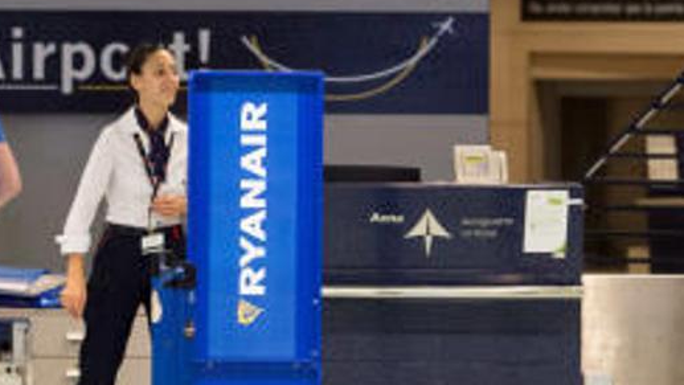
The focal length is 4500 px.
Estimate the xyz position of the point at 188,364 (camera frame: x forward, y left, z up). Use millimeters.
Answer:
(10979, 375, -420)

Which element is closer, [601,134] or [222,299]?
[222,299]

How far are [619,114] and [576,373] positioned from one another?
19.5 metres

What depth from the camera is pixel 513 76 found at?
3212 cm

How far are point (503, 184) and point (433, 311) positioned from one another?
0.52 metres

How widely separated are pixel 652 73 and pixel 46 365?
17281mm

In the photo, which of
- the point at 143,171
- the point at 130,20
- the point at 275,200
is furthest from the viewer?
the point at 130,20

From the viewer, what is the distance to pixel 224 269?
1087 centimetres

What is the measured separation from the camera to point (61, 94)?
19046mm

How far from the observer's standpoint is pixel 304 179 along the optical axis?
35.7 ft

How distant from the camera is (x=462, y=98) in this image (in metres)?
19.2

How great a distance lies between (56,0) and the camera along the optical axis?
62.5ft

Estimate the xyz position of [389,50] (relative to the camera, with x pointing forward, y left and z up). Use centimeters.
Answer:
(1919, -20, 60)

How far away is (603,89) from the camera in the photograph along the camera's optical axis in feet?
107

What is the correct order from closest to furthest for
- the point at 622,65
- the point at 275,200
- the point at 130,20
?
the point at 275,200
the point at 130,20
the point at 622,65

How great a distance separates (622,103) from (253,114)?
76.3 feet

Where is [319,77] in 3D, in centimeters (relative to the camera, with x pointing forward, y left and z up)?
(1087, 5, 28)

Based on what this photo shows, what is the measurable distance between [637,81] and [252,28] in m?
13.7

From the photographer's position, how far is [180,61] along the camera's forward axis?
19057 mm

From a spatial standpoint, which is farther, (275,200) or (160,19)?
(160,19)

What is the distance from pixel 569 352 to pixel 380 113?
4.75 meters

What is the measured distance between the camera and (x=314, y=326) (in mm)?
10992

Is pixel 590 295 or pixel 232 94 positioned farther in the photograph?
pixel 590 295
